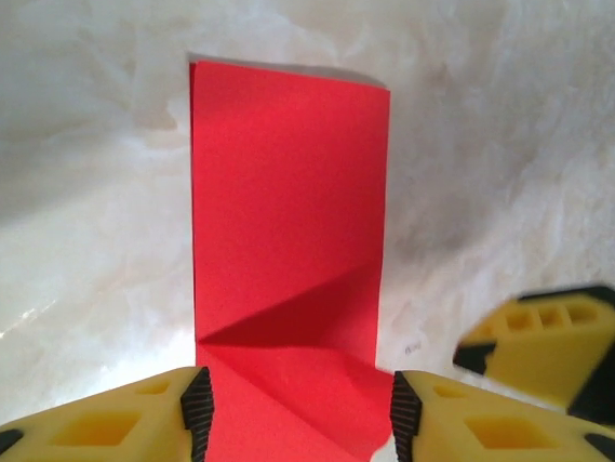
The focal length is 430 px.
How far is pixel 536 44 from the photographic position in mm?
281

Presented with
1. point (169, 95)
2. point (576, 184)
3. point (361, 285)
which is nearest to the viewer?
point (169, 95)

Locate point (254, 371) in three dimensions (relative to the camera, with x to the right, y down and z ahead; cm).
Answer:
(-2.3, 6.1, 18.3)

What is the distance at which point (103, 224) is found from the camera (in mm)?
136

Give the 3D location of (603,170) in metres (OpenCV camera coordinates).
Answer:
(0.269, -0.055, 0.388)

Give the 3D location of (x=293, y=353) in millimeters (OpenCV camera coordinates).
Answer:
(-6, 56, 195)

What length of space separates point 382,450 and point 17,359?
0.20m

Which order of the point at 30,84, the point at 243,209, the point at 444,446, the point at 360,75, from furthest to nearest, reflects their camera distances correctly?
the point at 360,75
the point at 243,209
the point at 30,84
the point at 444,446

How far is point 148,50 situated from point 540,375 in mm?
199

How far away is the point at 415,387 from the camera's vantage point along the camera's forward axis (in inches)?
3.21

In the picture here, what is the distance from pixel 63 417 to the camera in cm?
6.7

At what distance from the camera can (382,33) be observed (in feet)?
0.64

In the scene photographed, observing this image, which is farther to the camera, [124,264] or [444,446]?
[124,264]

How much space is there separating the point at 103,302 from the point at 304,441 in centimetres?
12.5

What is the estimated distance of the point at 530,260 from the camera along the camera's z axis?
326mm

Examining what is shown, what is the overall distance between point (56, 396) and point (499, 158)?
269mm

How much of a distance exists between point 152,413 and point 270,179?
116mm

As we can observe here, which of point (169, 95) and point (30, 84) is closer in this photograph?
point (30, 84)

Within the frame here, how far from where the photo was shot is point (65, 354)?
0.14 meters

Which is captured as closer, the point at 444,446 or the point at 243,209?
the point at 444,446

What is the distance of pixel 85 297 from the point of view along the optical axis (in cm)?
13.6

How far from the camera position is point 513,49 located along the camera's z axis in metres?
0.27

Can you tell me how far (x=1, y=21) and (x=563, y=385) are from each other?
0.787 feet
